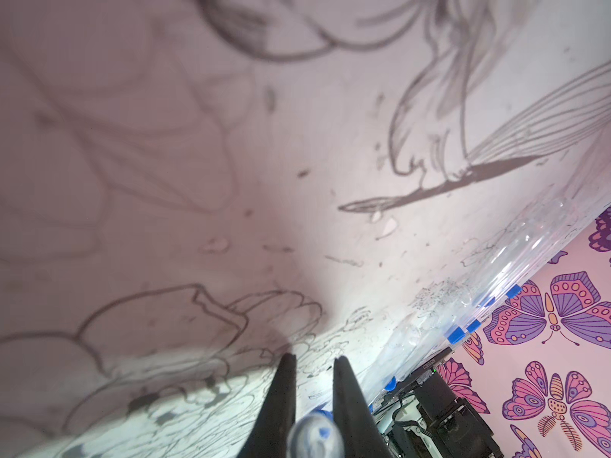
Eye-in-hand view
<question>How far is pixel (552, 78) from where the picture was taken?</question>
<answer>6.5 cm</answer>
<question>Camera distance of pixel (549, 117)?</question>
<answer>7.9 cm</answer>
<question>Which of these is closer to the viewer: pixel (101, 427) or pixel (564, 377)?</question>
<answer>pixel (101, 427)</answer>
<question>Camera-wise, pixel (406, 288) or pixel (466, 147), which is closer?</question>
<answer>pixel (466, 147)</answer>
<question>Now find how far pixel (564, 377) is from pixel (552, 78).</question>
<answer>78.6 cm</answer>
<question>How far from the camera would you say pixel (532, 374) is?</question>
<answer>59.7 cm</answer>
